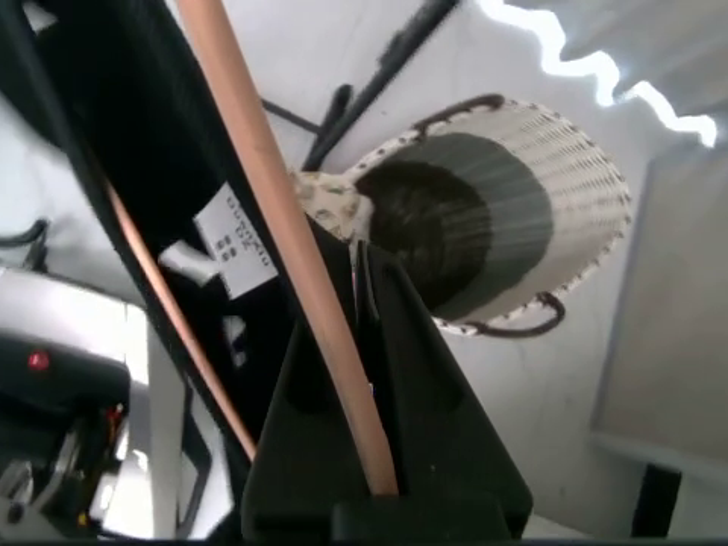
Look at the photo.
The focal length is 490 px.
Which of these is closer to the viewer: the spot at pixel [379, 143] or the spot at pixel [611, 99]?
That would be the spot at pixel [379, 143].
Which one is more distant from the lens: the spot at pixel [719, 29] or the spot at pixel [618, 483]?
The spot at pixel [618, 483] is further.
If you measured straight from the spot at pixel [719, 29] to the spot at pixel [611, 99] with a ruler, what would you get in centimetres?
It comes to 27.6 centimeters.
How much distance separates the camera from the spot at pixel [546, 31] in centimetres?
I'd estimate 133.7 centimeters.
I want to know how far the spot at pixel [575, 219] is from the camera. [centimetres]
Looks like 90.8 centimeters.
